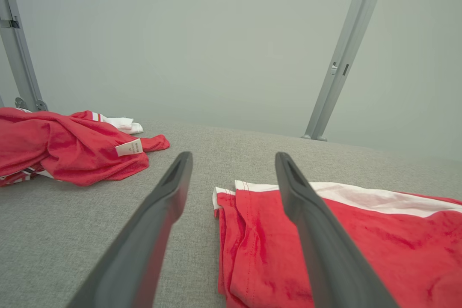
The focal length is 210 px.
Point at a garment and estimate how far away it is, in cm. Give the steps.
Position in the image: (47, 143)
Endpoints: (53, 112), (55, 178)
Size in the image = √((55 − 53)² + (178 − 112)²) = 66 px
Actual size ≈ 7.5 cm
Distance = focal length × actual size / size in the image = 210 × 7.5 / 66 = 23.9 cm
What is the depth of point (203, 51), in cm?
64.3
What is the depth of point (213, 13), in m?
0.591
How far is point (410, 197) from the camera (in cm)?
25.0
